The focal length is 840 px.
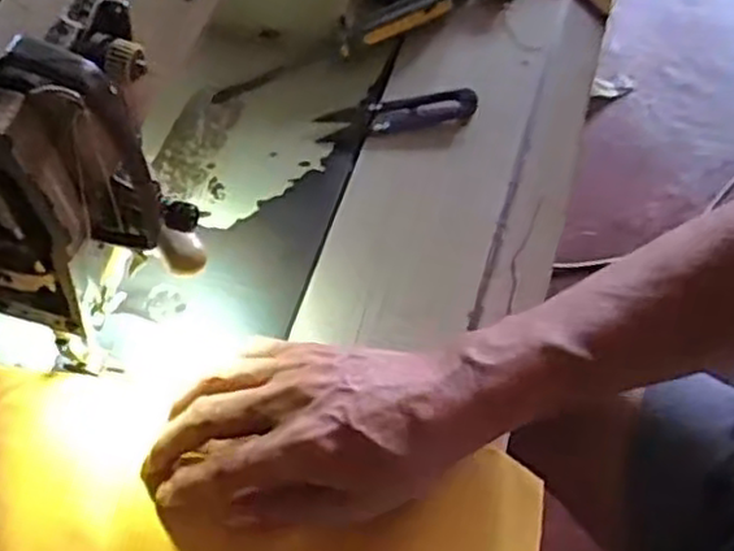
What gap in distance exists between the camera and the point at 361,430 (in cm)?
37.0

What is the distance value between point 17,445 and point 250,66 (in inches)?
11.37

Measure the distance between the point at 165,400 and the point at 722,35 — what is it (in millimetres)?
1597

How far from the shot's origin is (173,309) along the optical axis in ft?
1.53

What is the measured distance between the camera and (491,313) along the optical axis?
1.509 feet

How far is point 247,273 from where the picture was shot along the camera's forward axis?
0.48 meters

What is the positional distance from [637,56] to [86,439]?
4.825ft

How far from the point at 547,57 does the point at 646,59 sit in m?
1.18

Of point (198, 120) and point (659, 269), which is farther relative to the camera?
point (198, 120)

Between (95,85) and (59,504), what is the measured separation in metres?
0.24

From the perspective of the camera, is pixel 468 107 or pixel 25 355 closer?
pixel 25 355

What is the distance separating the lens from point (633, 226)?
1.46 m

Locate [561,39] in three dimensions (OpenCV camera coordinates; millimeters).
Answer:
(132, -161, 583)

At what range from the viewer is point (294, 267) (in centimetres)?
48.2

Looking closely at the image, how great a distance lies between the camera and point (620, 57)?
1636 millimetres

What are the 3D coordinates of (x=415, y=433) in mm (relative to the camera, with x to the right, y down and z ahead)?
(21, 71, 377)

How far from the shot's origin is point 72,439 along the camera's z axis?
1.378ft

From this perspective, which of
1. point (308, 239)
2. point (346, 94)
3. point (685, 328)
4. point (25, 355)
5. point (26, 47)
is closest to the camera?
point (26, 47)

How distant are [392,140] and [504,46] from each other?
0.11 meters

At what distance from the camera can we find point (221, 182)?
51.1cm

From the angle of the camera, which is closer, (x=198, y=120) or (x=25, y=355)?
(x=25, y=355)

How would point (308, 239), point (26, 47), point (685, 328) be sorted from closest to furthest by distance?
point (26, 47) → point (685, 328) → point (308, 239)

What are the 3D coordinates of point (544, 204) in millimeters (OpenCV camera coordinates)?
(111, -44, 534)
